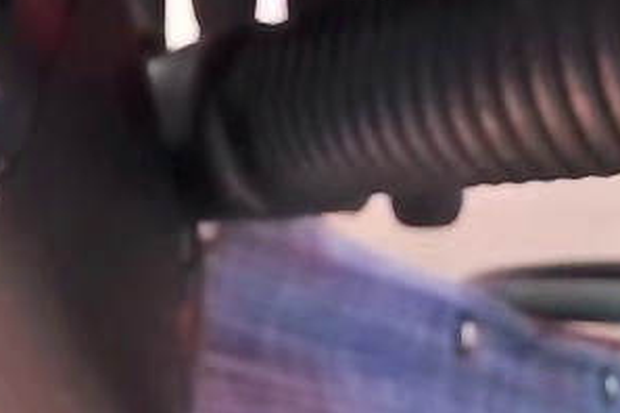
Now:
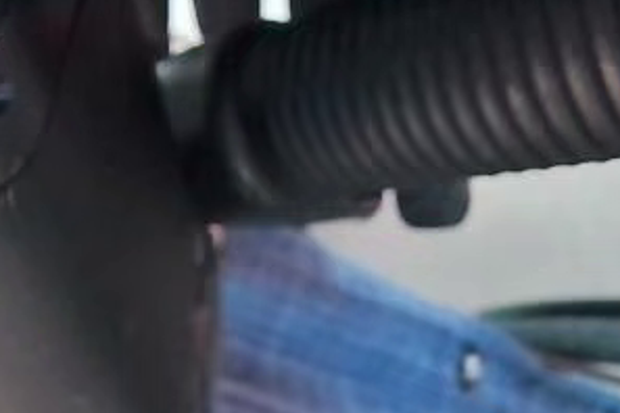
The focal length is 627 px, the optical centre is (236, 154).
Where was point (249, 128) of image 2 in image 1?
moved
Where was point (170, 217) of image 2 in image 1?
on the gripper
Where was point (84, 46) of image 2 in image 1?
on the gripper
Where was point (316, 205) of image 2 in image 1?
on the gripper
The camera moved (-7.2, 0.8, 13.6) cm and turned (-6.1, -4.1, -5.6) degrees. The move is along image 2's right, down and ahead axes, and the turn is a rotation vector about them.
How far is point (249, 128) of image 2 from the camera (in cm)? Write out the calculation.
In image 1: it moved, so can't triangulate
Depth by eye ~ 8.0 cm
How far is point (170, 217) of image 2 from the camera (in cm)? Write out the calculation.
In image 1: it moves with the camera, so can't triangulate
Depth by eye ~ 7.8 cm
